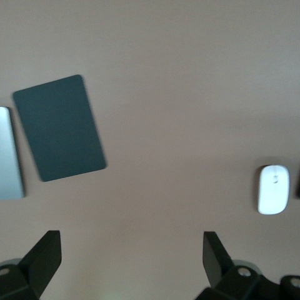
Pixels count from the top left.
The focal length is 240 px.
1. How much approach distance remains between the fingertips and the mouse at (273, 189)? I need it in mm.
343 mm
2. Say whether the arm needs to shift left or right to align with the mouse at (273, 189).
right
